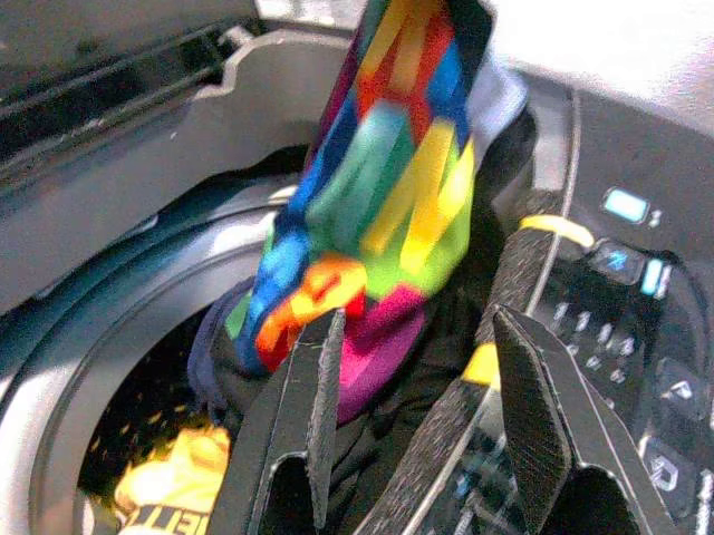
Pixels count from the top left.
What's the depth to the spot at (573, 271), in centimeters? 19.3
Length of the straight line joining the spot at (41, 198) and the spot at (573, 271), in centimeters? 31.1
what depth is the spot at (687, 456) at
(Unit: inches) 5.7
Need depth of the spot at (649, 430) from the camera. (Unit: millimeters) 150
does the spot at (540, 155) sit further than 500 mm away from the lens Nope.
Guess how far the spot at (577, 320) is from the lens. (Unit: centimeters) 17.6
